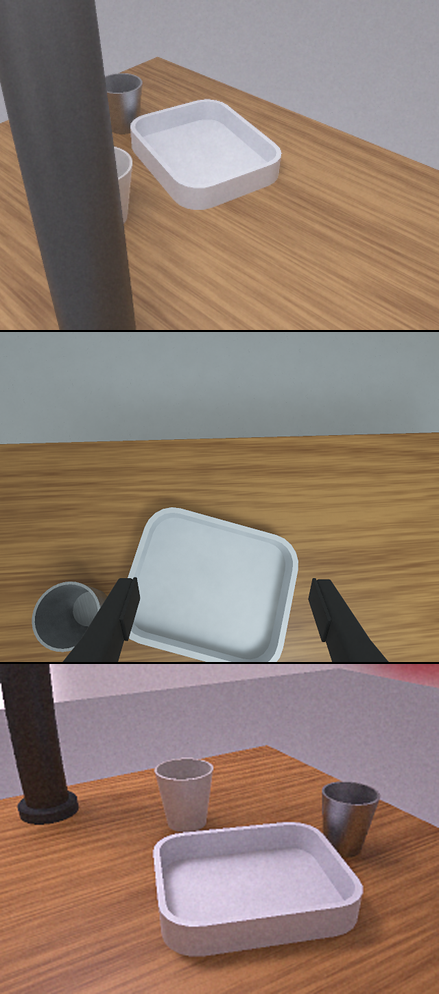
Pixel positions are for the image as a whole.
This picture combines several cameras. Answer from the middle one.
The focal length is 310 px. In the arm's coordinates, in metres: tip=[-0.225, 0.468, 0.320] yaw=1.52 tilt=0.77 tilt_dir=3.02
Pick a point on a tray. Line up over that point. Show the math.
Tray: pixel (212, 588)
Spot straight below the gripper: (203, 580)
Error right in the image ≈ 0.013 m
Error up in the image ≈ -0.011 m
Image right, in the arm's axes = (cos(yaw), sin(yaw)) = (cos(1.52), sin(1.52)) = (0.051, 0.999)
Image up, in the arm's axes = (-sin(yaw), cos(yaw)) = (-0.999, 0.051)
Move = error right · image right + error up · image up = 0.013 · (0.051, 0.999) + (-0.011) · (-0.999, 0.051) = (0.012, 0.012) m
Goal = tip + move = (-0.225, 0.468) + (0.012, 0.012) = (-0.213, 0.480) m
Distance to move = √(0.012² + 0.012²) = 0.017 m
Lined up already (within 0.02 m)? 0.017 < 0.02, so yes
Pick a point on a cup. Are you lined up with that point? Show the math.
Cup: pixel (65, 615)
Spot straight below the gripper: (203, 580)
Error right in the image ≈ -0.176 m
Error up in the image ≈ -0.044 m
Image right, in the arm's axes = (cos(yaw), sin(yaw)) = (cos(1.52), sin(1.52)) = (0.051, 0.999)
Image up, in the arm's axes = (-sin(yaw), cos(yaw)) = (-0.999, 0.051)
Move = error right · image right + error up · image up = -0.176 · (0.051, 0.999) + (-0.044) · (-0.999, 0.051) = (0.035, -0.178) m
Goal = tip + move = (-0.225, 0.468) + (0.035, -0.178) = (-0.190, 0.290) m
Distance to move = √(0.035² + (-0.178)²) = 0.181 m
Lined up (within 0.02 m)? 0.181 ≥ 0.02, so no
